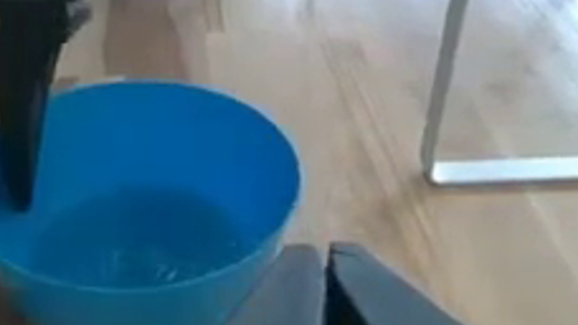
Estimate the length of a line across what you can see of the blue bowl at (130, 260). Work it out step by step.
Actual size ≈ 10.5 cm
Edge pixels: (14, 294), (270, 120)
Size in pixels = √((270 − 14)² + (294 − 120)²) = 310 px
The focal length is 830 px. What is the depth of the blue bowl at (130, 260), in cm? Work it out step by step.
Distance = focal length × actual size / size in pixels = 830 × 10.5 / 310 = 28.1 cm
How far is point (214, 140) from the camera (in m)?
0.314
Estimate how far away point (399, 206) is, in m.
0.352
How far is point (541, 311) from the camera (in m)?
0.304
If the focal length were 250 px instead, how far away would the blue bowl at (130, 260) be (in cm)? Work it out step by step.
Distance = focal length × actual size / size in pixels = 250 × 10.5 / 310 = 8.5 cm
